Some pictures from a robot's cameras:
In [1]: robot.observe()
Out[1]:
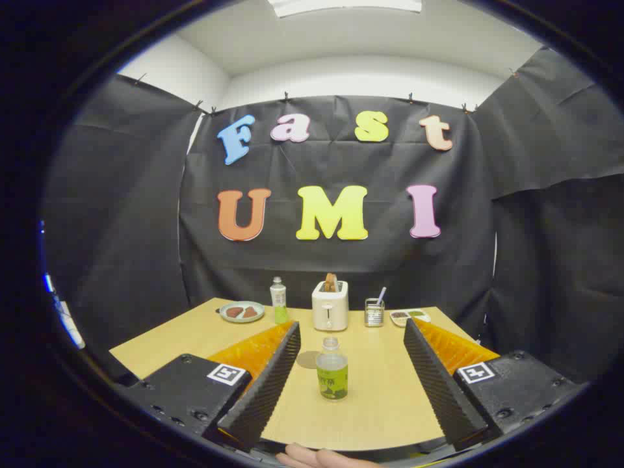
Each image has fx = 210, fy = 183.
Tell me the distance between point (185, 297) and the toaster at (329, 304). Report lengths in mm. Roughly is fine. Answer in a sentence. It's about 983 millimeters.
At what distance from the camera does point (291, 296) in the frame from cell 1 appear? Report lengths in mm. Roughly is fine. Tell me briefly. About 1015 millimeters from the camera.
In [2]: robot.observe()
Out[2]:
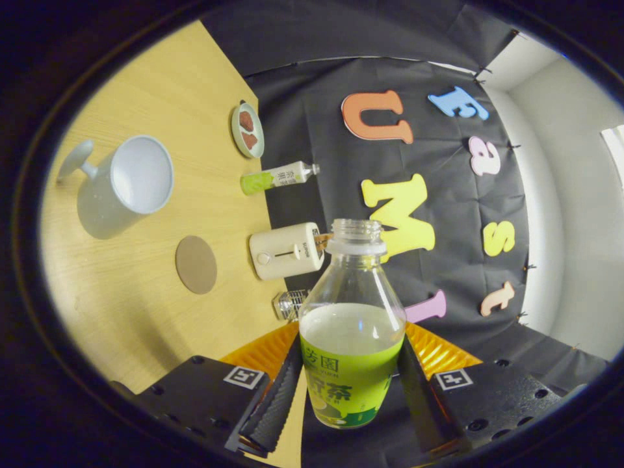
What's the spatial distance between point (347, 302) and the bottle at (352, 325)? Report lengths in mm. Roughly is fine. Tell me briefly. Roughly 14 millimeters in a straight line.
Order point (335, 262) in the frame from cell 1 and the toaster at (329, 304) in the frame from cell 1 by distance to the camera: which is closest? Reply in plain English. Going with the toaster at (329, 304) in the frame from cell 1.
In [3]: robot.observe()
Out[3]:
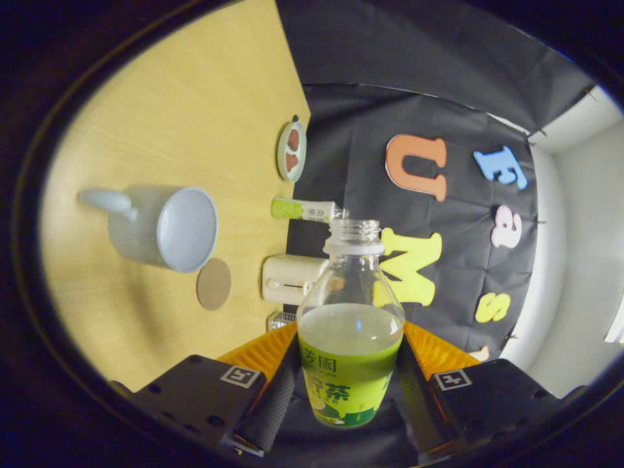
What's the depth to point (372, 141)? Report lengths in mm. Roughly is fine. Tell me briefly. Maybe 767 millimeters.
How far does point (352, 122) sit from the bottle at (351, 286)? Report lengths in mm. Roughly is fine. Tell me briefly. 889 millimeters or so.
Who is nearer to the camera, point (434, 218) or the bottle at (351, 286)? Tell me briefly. Looks like the bottle at (351, 286).
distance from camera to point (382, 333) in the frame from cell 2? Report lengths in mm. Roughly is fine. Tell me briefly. Roughly 90 millimeters.
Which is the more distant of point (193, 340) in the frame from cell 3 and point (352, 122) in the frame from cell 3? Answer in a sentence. Point (352, 122) in the frame from cell 3 is the more distant one.
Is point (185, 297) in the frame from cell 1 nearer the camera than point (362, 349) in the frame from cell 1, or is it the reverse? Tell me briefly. Closer: point (362, 349) in the frame from cell 1
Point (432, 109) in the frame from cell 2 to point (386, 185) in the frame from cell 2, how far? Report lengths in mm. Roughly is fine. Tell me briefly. Close to 533 millimeters.
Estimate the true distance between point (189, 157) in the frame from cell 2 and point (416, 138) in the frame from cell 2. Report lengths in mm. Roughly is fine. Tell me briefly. Around 837 millimeters.
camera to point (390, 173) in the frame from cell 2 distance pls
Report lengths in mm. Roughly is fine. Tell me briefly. Close to 745 millimeters.
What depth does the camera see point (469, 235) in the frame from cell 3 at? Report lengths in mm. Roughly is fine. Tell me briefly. Approximately 759 millimeters.
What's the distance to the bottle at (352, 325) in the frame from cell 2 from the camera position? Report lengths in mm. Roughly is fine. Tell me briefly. Around 92 millimeters.
